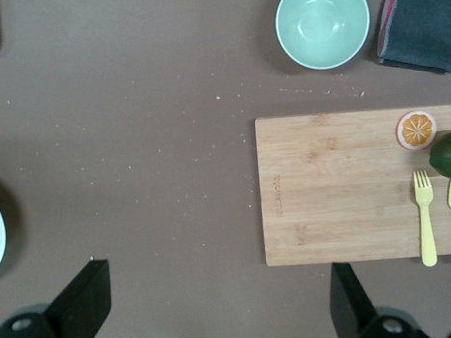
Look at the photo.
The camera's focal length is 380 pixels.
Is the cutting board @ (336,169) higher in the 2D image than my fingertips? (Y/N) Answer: Y
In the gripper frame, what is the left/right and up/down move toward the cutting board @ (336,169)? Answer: right: 144 mm, down: 37 mm
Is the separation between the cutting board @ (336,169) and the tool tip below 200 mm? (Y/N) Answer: N
